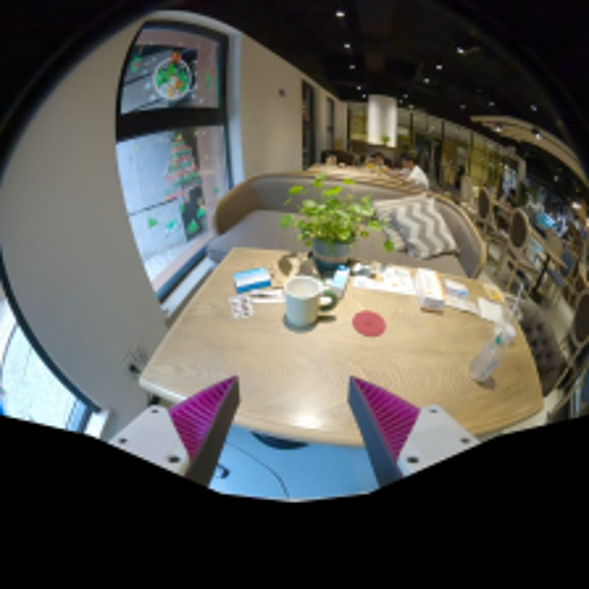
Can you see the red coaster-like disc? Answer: yes
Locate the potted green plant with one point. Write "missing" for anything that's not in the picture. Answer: [340, 219]
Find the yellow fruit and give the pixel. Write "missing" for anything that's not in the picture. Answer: missing
